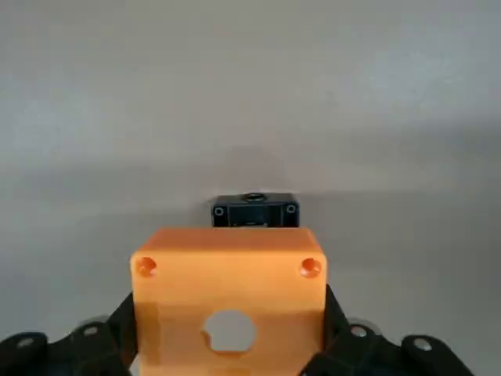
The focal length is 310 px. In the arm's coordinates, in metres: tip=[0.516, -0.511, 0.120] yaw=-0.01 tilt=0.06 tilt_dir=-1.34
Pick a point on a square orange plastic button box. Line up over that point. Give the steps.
Square orange plastic button box: at (228, 296)
Spot straight below the gripper: (242, 223)
Error right in the picture ≈ 0.000 m
Error up in the picture ≈ 0.017 m, ignoring height (the point only appears below the landing spot because of the viewpoint)
Picture right, in the arm's axes = (cos(yaw), sin(yaw)) = (cos(-0.01), sin(-0.01)) = (1.000, -0.010)
Picture up, in the arm's axes = (-sin(yaw), cos(yaw)) = (0.010, 1.000)
Move = error right · picture right + error up · picture up = 0.000 · (1.000, -0.010) + 0.017 · (0.010, 1.000) = (0.000, 0.017) m
Goal = tip + move = (0.516, -0.511) + (0.000, 0.017) = (0.516, -0.494) m
Length of the move = √(0.000² + 0.017²) = 0.017 m
Lined up before moving (within 0.02 m)? 0.017 < 0.02, so yes
